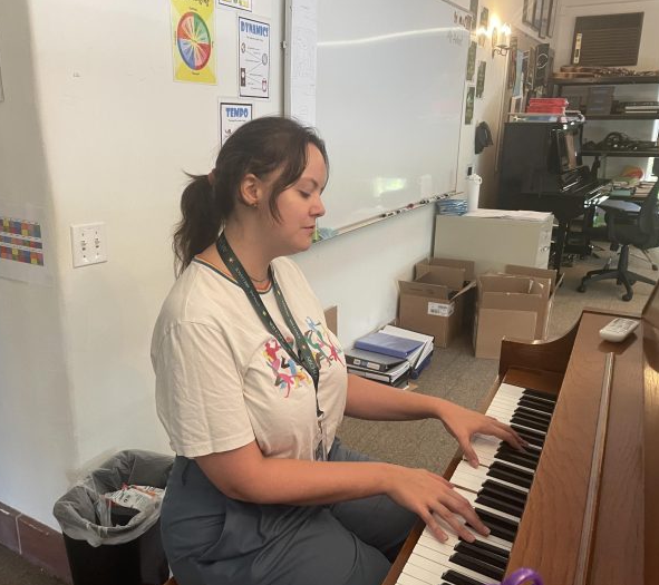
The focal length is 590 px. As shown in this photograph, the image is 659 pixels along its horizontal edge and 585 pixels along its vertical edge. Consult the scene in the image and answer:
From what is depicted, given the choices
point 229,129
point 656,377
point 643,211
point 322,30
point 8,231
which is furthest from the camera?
point 643,211

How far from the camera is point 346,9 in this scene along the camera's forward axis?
2.42 m

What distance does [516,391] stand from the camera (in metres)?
1.40

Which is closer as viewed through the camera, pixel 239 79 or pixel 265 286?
pixel 265 286

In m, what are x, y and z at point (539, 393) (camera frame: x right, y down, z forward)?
(0.50, 0.24, 1.40)

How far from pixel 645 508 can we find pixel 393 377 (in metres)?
2.05

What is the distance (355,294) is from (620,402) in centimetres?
198

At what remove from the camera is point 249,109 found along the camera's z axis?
1.99 metres

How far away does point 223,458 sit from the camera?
0.94 meters

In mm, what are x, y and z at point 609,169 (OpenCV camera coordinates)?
(3111, -1363, 6562)

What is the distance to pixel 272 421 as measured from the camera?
3.29 ft

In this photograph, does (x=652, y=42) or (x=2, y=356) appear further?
(x=652, y=42)

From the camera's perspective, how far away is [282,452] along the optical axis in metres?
1.04

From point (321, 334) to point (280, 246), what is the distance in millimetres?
227

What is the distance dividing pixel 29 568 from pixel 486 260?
9.94 ft

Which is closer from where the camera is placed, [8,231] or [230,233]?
[230,233]

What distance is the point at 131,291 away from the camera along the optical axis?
1.63 m

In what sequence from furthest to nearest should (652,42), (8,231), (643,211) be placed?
(652,42) > (643,211) > (8,231)

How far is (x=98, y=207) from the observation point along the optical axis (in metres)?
1.49

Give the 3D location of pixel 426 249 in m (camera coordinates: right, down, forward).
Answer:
(0.65, -0.29, 3.98)

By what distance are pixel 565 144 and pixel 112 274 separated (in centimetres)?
440

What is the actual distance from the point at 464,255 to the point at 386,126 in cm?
131

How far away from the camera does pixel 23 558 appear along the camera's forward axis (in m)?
1.78
